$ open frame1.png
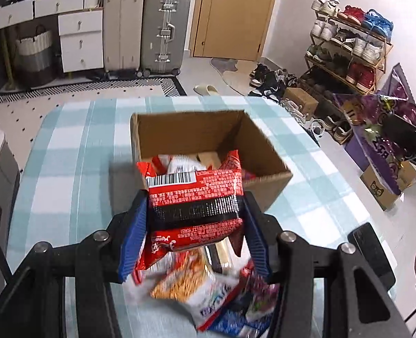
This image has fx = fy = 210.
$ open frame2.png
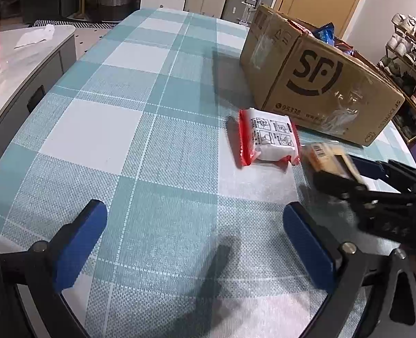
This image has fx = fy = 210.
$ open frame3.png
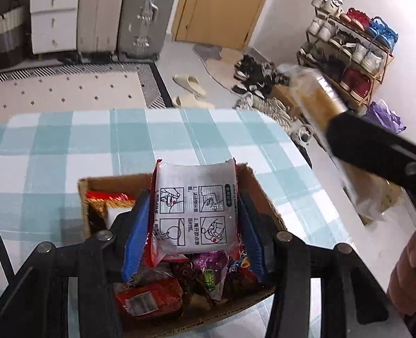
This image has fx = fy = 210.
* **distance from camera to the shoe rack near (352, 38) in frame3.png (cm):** 100.0
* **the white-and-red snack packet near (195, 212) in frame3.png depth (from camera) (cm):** 10.8
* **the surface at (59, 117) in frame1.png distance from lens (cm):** 41.5
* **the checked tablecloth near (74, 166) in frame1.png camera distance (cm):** 33.9
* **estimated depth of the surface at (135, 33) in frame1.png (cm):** 126.8
